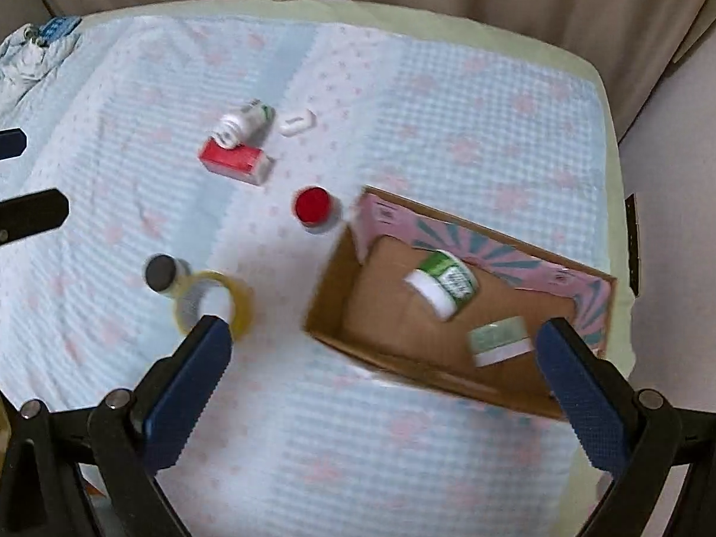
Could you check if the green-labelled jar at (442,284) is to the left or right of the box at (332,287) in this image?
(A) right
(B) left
(A) right
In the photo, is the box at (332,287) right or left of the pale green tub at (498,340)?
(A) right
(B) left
(B) left
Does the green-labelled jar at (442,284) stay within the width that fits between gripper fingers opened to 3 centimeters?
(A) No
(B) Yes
(A) No
